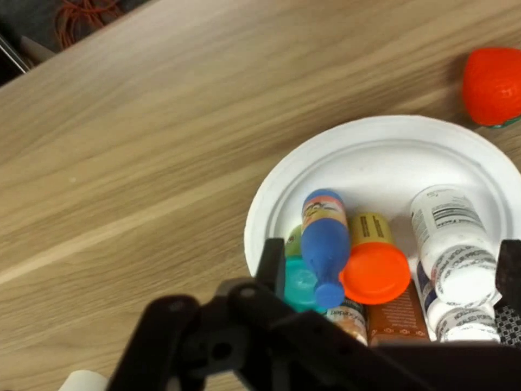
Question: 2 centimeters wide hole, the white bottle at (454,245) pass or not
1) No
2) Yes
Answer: 1

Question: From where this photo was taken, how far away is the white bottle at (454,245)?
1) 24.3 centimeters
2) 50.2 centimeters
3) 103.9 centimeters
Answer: 1

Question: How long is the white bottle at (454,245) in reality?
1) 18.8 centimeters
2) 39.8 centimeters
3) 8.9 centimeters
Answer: 3

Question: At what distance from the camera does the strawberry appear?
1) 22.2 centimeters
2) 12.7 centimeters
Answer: 1

